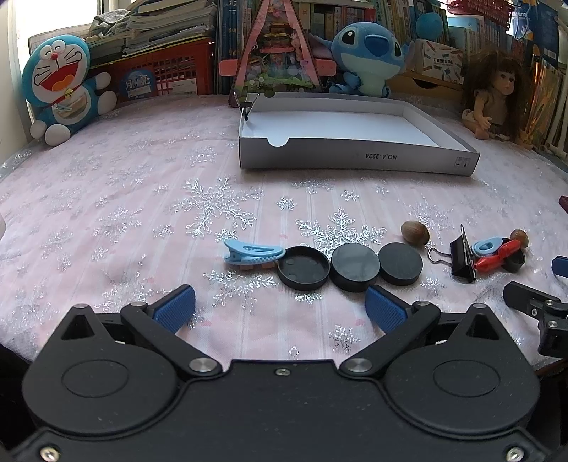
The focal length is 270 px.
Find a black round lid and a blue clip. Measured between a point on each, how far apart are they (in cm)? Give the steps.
Black round lid: pixel (401, 260), depth ≈ 16.8 cm
Blue clip: pixel (243, 254), depth ≈ 16.6 cm
Difference across the image ≈ 10.6 cm
Depth difference = 16.8 - 16.6 = 0.2 cm
Distance = sqrt(difference across the image^2 + depth difference^2) = sqrt(10.6^2 + 0.2^2) = 10.6 cm
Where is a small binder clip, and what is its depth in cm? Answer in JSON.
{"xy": [462, 267], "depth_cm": 15.8}
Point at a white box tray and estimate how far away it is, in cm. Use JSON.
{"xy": [288, 130], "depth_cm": 35.5}
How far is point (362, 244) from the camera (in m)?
0.18
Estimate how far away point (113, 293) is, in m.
0.15
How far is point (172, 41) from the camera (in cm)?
42.4
